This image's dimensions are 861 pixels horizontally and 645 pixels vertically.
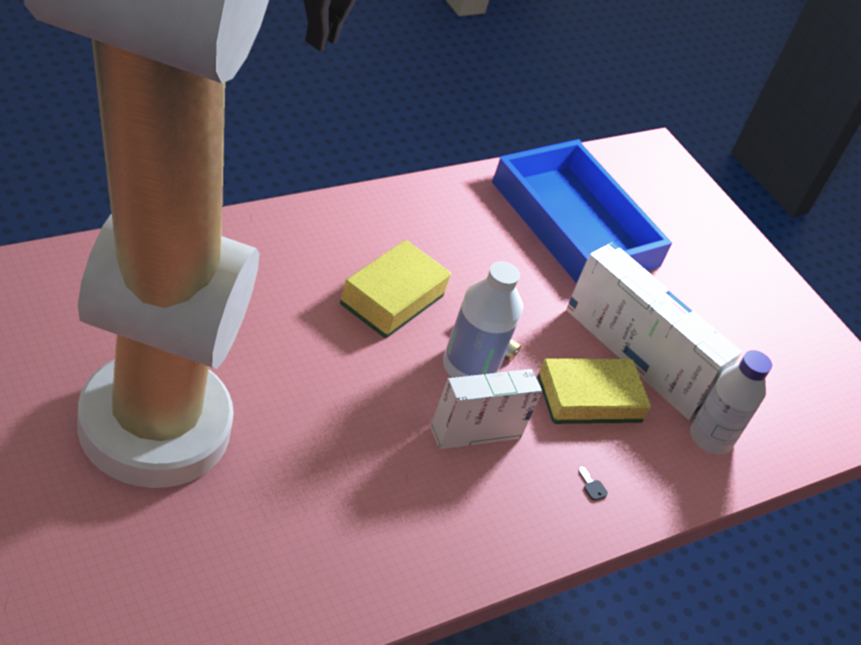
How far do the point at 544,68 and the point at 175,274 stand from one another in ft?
7.688

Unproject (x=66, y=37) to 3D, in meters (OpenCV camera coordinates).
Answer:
(-0.808, -0.634, 2.829)

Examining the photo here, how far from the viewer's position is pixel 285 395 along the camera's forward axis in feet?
4.104

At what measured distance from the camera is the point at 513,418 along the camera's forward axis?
124.9cm

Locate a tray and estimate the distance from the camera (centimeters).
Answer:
(578, 207), 155.6 centimeters

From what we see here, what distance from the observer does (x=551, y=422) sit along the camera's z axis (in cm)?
130.7

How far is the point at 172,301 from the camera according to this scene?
0.998m

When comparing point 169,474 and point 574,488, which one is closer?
point 169,474

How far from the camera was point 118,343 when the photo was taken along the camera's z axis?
1077mm

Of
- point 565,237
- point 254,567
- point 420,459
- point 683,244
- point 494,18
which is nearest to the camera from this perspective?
point 254,567

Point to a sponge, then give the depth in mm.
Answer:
(593,391), 1311 mm

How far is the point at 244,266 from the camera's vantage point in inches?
40.22

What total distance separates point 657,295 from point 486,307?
0.686 feet

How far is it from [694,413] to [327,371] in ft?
1.287

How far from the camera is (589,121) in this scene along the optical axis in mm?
3064

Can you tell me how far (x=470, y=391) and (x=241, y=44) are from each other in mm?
528

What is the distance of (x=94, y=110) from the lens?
105.49 inches

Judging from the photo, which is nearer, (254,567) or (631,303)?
(254,567)

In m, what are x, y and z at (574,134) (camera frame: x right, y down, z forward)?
(0.341, -0.444, 3.011)
